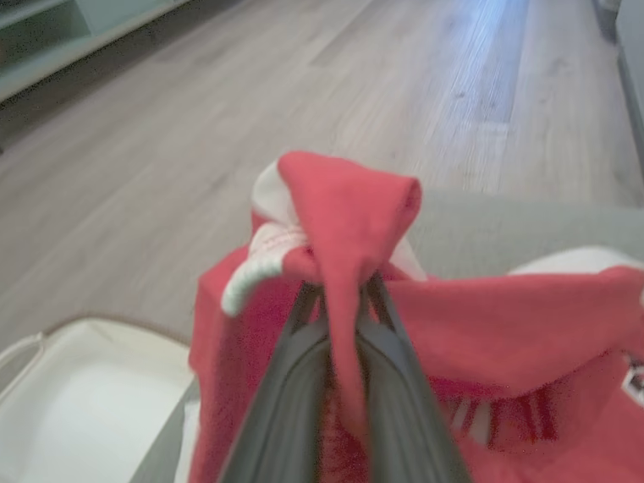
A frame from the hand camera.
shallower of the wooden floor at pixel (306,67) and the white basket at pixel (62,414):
The white basket.
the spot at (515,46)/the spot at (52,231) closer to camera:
The spot at (52,231).
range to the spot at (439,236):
31.0 cm.
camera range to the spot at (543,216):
30.9 cm.
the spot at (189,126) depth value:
130.7 cm.
